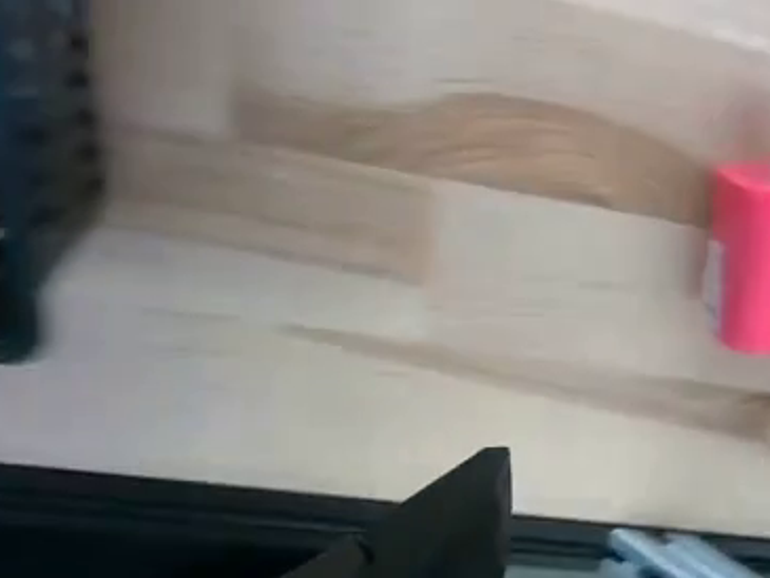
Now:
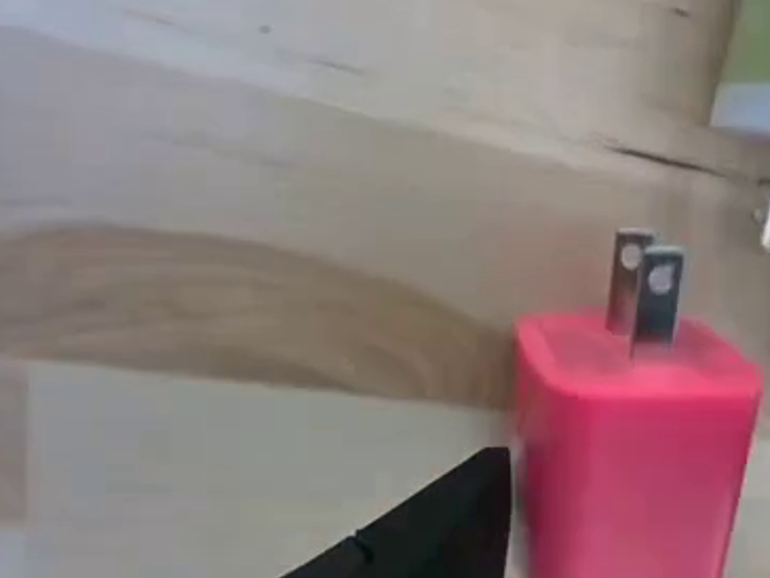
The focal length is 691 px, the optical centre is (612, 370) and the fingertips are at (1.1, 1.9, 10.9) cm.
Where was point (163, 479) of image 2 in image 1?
[504, 263]
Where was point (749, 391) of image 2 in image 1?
out of view
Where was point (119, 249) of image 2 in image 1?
[493, 109]
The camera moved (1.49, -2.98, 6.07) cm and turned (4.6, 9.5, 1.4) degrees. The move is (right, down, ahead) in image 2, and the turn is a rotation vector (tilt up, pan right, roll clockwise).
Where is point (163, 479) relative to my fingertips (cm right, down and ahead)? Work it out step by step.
Same point in image 1: (504, 263)
Lens distortion: small
Without the rotation = (504, 263) rotated by (-4.6, -9.5, -1.4) degrees = (382, 320)
Disparity in x = 382 − 163 = 219 px
Pixels from centre = 382 − 612 = -230 px
Depth = (focal length × move right − pixels from centre × move ahead) ÷ disparity = (691 × 1.49 − (-230) × 6.07) ÷ 219 = (1029.59 − (-1396.1)) ÷ 219 = 2425.69 ÷ 219 = 11.1 cm
Right of the camera = (x − centre x) × depth ÷ focal length = (163 − 612) × 11.1 ÷ 691 = -7.2 cm
Down from the camera = (y − centre y) × depth ÷ focal length = (479 − 370) × 11.1 ÷ 691 = 1.8 cm
Offset = (right, down, depth) − fingertips = (-7.2, 1.8, 11.1) − (1.1, 1.9, 10.9) = (-8.3, -0.1, 0.2) cm
If I closed now, would that point be between the fingertips? no
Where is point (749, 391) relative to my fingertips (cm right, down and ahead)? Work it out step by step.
Same point in image 1: out of view, so can't triangulate
Depth ≈ 10.1 cm
Right of the camera = (x − centre x) × depth ÷ focal length = (749 − 612) × 10.1 ÷ 691 = 2.0 cm
Down from the camera = (y − centre y) × depth ÷ focal length = (391 − 370) × 10.1 ÷ 691 = 0.3 cm
Offset = (right, down, depth) − fingertips = (2.0, 0.3, 10.1) − (1.1, 1.9, 10.9) = (0.9, -1.6, -0.8) cm
If I closed now, would that point be between the fingertips? maybe
